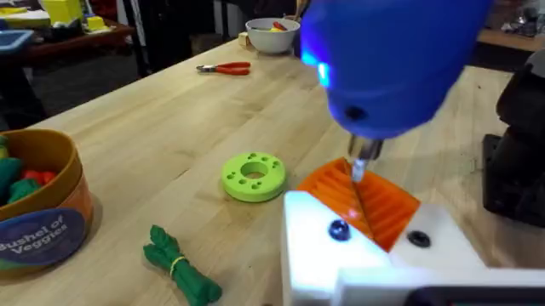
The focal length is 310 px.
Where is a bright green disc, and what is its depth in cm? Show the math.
Location: (250, 165)
Edge pixels: (221, 177), (285, 177)
Size in pixels = 285 − 221 = 64 px
Actual size ≈ 8.5 cm
Distance = focal length × actual size / size in pixels = 310 × 8.5 / 64 = 41.2 cm
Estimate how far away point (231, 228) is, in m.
0.37
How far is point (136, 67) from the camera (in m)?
3.27
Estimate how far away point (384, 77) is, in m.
0.08
